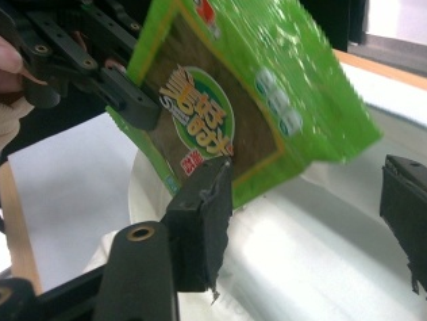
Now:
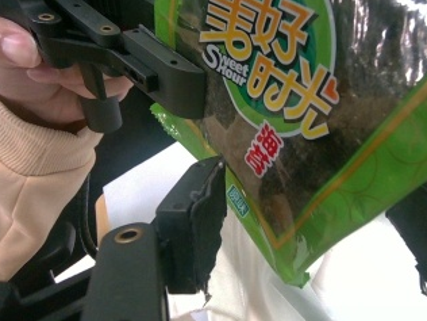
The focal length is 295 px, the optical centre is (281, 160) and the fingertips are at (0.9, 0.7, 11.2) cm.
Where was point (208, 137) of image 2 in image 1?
[156, 143]
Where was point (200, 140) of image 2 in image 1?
[149, 143]
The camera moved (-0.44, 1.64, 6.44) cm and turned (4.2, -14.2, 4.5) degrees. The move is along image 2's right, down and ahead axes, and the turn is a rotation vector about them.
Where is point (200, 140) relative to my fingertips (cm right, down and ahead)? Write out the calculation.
Same point in image 1: (149, 143)
Lens distortion: small
Without the rotation = (149, 143) rotated by (-4.2, 14.2, -4.5) degrees = (229, 172)
Parallax in y = 172 - 140 = 32 px
Pixels from centre = 172 - 160 = 12 px
Depth = (focal length × move down - pixels from centre × move ahead) / parallax = (295 × 1.64 - 12 × 6.44) / 32 = (483.8 - 77.28) / 32 = 406.52 / 32 = 12.7 cm
Right of the camera = (x - centre x) × depth / focal length = (200 - 281) × 12.7 / 295 = -3.5 cm
Down from the camera = (y - centre y) × depth / focal length = (140 - 160) × 12.7 / 295 = -0.9 cm
From the fingertips = (right, down, depth) - fingertips = (-3.5, -0.9, 12.7) - (0.9, 0.7, 11.2) = (-4.4, -1.6, 1.5) cm
Between the fingers? no
